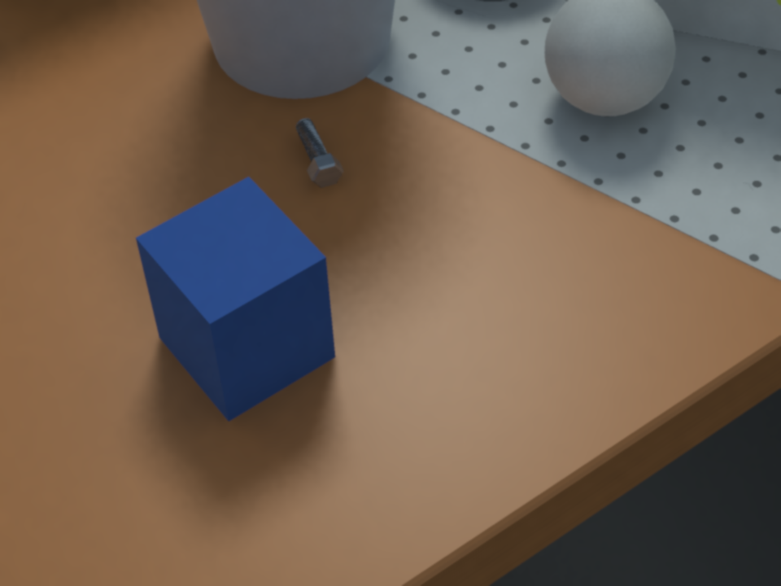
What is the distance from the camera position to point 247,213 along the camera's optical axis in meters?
0.433

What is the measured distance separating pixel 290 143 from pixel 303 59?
0.089 feet

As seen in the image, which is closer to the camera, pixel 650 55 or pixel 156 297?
pixel 156 297

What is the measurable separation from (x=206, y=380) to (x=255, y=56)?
0.399 feet

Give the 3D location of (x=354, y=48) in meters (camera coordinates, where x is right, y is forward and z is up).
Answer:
(-0.012, 0.513, 0.079)

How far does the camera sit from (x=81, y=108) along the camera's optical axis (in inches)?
20.69

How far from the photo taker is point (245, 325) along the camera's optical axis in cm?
41.9

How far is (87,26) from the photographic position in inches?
21.70

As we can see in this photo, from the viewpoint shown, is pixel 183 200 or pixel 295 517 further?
pixel 183 200

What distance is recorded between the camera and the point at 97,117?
1.714 feet

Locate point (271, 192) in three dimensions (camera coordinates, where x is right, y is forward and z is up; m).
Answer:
(-0.038, 0.499, 0.032)

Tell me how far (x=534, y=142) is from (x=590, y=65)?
34mm

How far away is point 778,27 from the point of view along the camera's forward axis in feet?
1.718

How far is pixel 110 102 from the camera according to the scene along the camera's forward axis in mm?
527

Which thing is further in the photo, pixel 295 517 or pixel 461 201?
pixel 461 201

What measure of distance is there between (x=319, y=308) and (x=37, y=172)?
125mm

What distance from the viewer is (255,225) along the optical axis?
43.1cm
